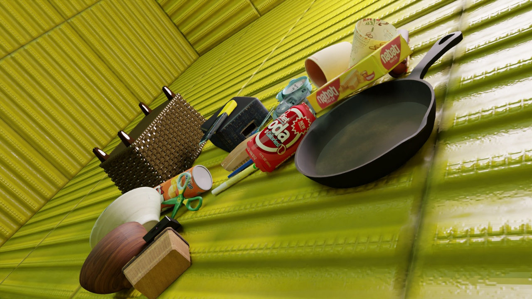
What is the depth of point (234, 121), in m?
0.993
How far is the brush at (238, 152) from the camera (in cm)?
84.2
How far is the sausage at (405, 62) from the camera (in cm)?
75.2
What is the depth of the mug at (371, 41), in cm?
76.7
